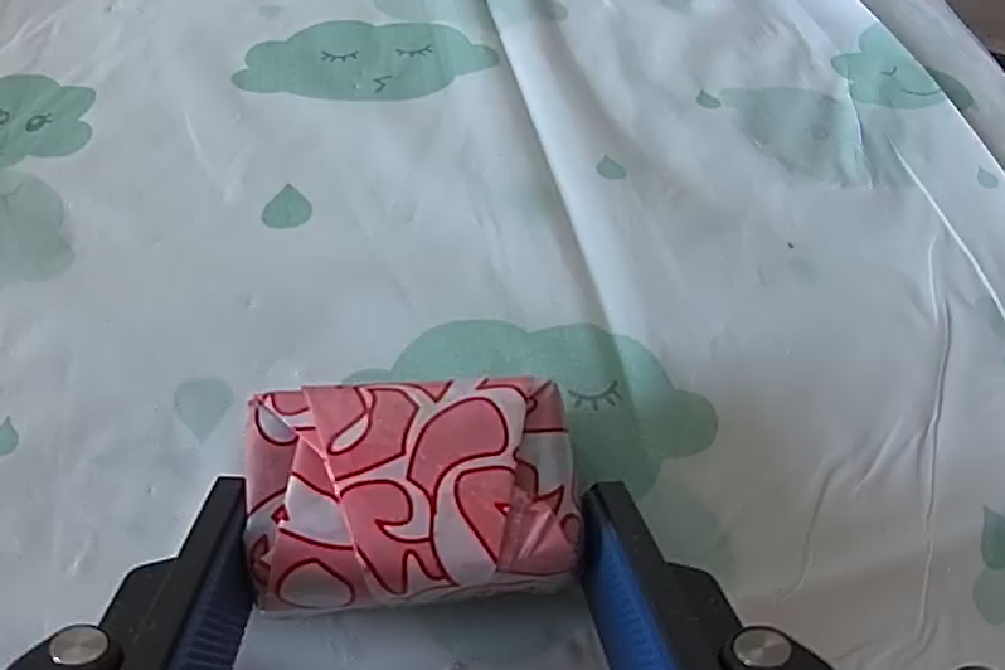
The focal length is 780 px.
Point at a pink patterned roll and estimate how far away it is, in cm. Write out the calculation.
Pixel: (411, 495)
Opposite edges: (247, 502), (577, 486)
Size in pixels = sqrt((577 - 247)^2 + (502 - 486)^2) = 330 px
Actual size ≈ 4.7 cm
Depth = focal length * actual size / size in pixels = 780 * 4.7 / 330 = 11.1 cm
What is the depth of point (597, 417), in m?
0.140
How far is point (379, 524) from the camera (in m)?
0.103
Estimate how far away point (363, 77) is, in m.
0.207
